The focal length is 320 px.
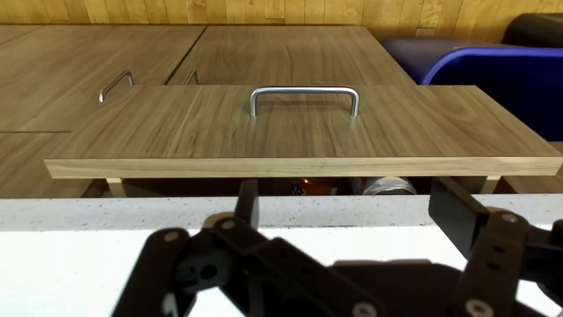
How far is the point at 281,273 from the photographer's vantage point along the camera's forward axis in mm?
83

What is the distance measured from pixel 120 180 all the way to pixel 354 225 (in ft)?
0.696

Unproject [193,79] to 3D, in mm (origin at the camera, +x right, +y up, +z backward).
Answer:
(-147, 121, -517)

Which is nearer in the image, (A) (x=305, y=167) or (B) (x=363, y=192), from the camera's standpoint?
(A) (x=305, y=167)

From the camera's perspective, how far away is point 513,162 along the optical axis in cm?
27.3

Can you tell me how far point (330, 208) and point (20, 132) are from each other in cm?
41.9

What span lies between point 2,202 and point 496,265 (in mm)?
342

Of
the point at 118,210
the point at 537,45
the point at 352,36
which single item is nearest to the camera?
the point at 118,210

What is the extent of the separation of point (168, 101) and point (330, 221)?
8.50 inches

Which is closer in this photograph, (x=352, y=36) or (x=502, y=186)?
(x=502, y=186)

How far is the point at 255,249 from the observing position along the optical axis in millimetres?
94

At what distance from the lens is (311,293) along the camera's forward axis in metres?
0.074

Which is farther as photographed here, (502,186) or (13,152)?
(13,152)

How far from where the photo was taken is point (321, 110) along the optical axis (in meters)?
0.331

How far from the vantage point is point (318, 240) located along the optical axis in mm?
252

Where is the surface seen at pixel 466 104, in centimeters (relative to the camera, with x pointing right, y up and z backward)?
(19.7, 5.5, -34.8)

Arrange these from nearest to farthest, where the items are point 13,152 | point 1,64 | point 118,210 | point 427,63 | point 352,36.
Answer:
point 118,210 < point 13,152 < point 427,63 < point 1,64 < point 352,36

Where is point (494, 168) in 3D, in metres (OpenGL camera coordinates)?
(0.180, -0.012, -0.276)

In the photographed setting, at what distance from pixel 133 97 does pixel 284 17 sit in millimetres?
712

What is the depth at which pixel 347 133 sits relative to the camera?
296 millimetres

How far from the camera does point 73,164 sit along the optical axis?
0.856 feet

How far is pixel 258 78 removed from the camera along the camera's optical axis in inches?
22.63
